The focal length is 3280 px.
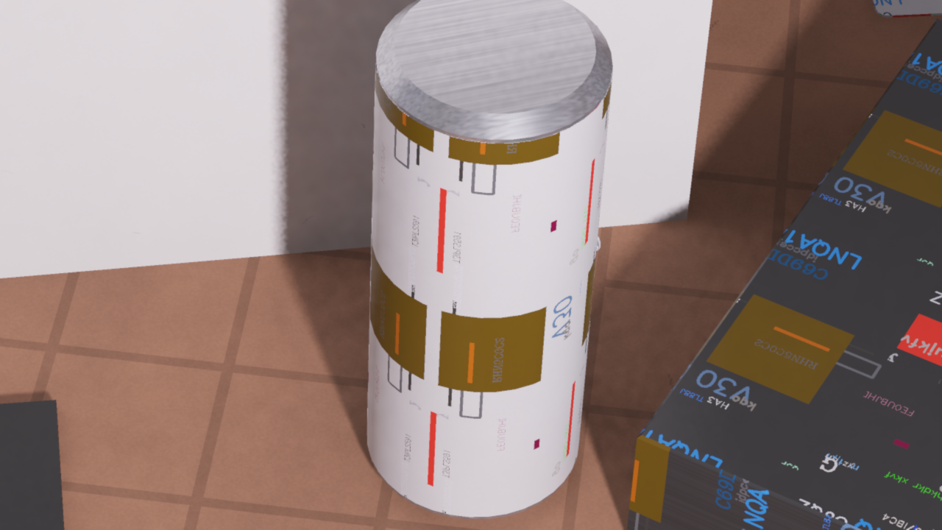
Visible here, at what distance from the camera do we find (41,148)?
830mm

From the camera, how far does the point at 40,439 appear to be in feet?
2.67

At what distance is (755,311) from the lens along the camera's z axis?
2.658ft

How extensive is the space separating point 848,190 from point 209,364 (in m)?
0.17

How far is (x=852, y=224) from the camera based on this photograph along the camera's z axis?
83.3 cm

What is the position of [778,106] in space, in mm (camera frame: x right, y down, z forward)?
(87, -45, 920)

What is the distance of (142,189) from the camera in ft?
2.78

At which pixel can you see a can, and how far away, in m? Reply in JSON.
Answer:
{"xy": [483, 249], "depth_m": 0.736}

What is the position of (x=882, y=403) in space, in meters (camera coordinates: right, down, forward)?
(0.099, 0.033, 0.789)

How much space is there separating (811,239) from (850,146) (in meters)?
0.04

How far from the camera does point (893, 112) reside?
864 millimetres

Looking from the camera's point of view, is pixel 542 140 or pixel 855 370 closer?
pixel 542 140

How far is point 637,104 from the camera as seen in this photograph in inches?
33.57

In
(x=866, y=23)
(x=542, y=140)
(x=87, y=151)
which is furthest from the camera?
(x=866, y=23)

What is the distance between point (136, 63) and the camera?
816 mm

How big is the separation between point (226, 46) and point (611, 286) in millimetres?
125

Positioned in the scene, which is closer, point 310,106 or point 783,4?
point 310,106

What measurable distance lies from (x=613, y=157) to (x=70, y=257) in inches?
5.72
